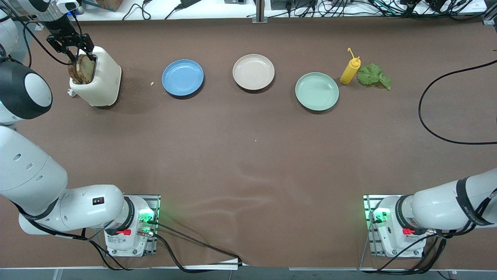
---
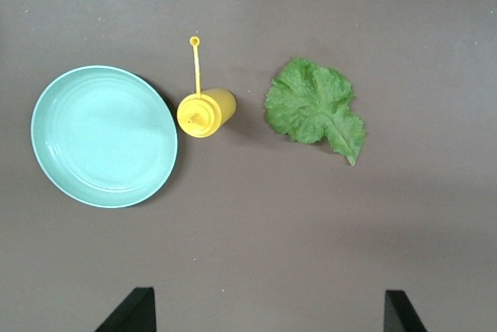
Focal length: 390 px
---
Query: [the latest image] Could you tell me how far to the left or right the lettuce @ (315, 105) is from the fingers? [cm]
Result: Maybe 3.7 cm to the right.
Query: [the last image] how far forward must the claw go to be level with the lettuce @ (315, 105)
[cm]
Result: 38.1 cm or so.
